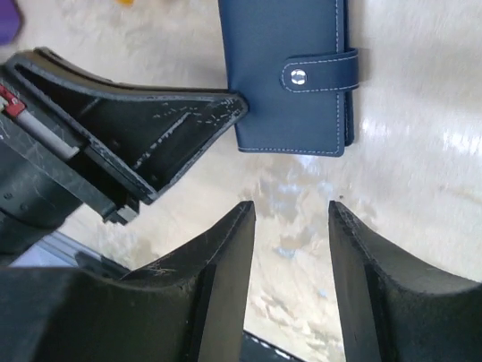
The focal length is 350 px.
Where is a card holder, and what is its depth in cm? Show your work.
Pixel: (289, 57)
Edge pixels: (228, 76), (357, 60)
Span in pixels = √((357 - 228)² + (76 - 60)²) = 130 px
Real span ≈ 8.0 cm
Depth = focal length × real span / span in pixels = 350 × 8.0 / 130 = 21.5 cm
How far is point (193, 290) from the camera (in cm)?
6.2
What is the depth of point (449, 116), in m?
0.193
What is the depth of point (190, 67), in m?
0.280
